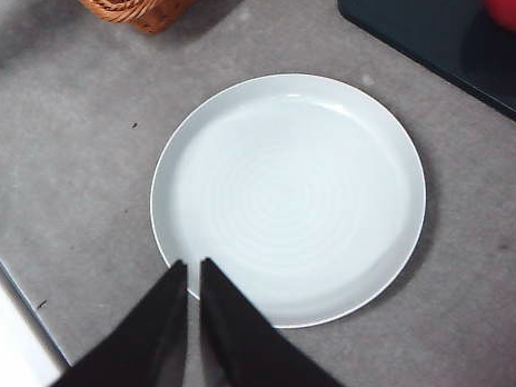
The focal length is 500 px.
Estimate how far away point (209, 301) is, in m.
0.099
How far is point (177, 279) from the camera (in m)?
0.108
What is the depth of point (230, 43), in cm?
43.2
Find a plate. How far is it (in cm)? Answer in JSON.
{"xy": [288, 200], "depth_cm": 35.4}
